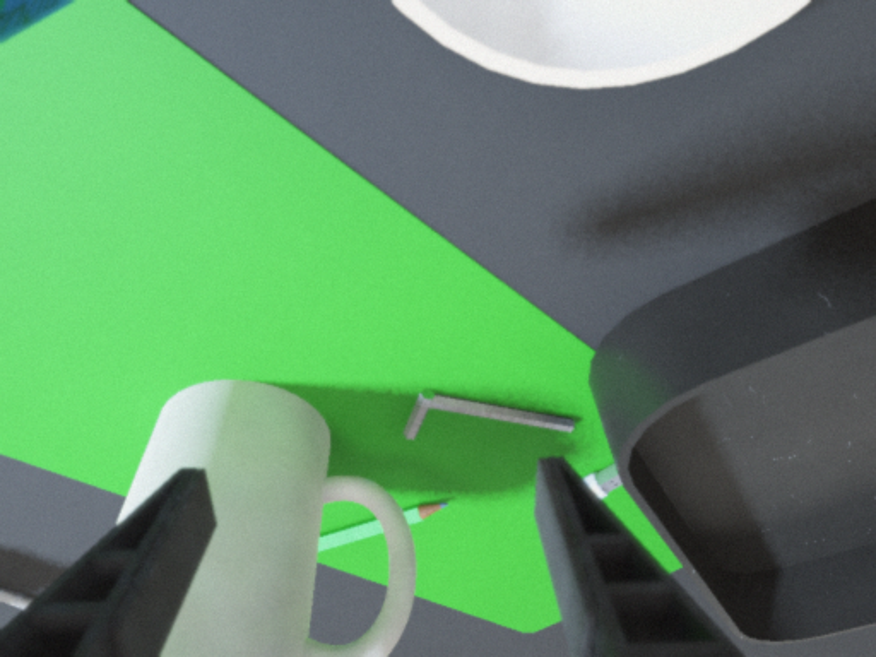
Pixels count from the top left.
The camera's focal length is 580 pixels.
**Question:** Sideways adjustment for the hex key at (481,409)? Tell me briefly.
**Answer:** Looks like 1.3 inches right.

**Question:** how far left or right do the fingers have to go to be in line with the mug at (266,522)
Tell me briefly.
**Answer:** 1.7 inches left, approximately.

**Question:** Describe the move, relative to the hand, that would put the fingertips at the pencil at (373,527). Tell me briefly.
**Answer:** 0.6 inches left, 5.4 inches down and 5.4 inches forward, gripper frame.

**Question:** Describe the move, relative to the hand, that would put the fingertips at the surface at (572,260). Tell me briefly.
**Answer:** 2.4 inches right, 0.6 inches up and 3.9 inches forward to get there.

